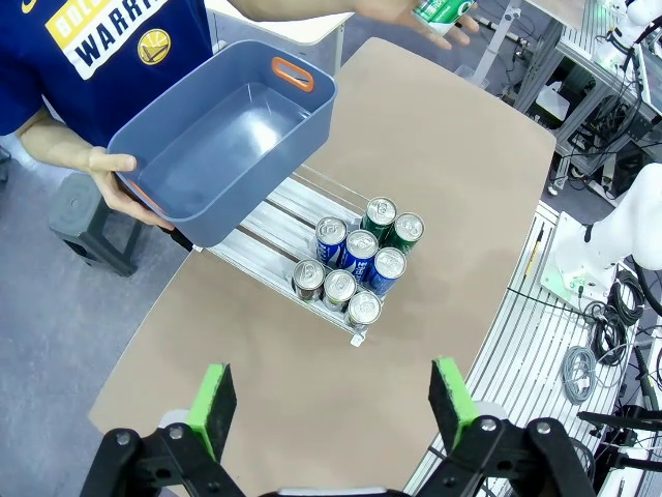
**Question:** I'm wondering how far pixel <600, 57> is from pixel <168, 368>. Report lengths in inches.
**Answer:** Just about 68.0 in.

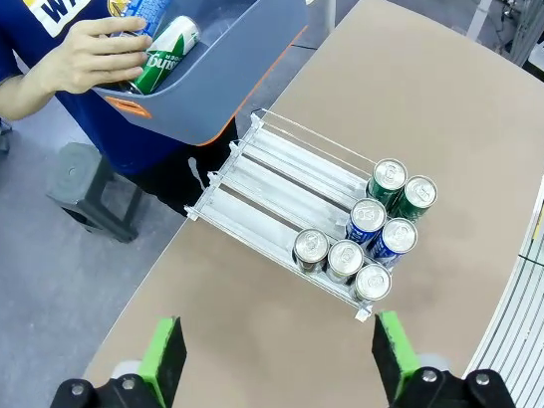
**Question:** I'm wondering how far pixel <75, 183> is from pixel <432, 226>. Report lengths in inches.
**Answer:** Just about 51.3 in.

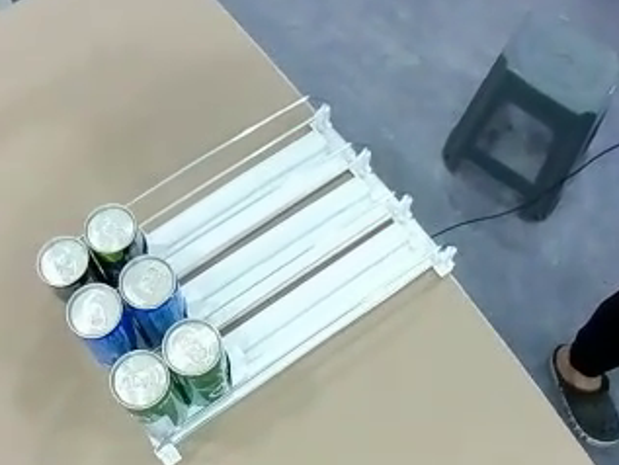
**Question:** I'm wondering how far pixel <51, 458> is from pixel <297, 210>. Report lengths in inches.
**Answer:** Just about 15.6 in.

